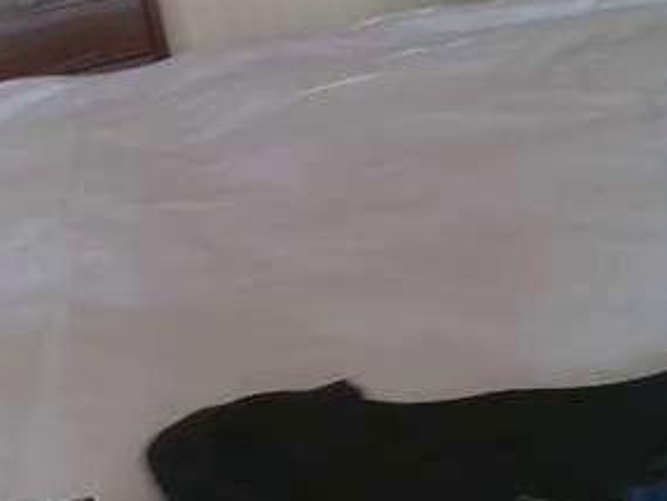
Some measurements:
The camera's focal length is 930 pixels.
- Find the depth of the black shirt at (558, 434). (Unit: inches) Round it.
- It's about 11 inches away.
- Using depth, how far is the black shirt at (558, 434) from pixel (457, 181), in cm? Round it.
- About 25 centimeters apart.
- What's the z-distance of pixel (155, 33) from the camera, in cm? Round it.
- 269 centimeters.
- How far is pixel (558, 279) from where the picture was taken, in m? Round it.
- Somewhere near 0.37 meters.
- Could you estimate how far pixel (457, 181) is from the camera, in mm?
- Somewhere near 506 millimeters.
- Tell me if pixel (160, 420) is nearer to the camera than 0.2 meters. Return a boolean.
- false
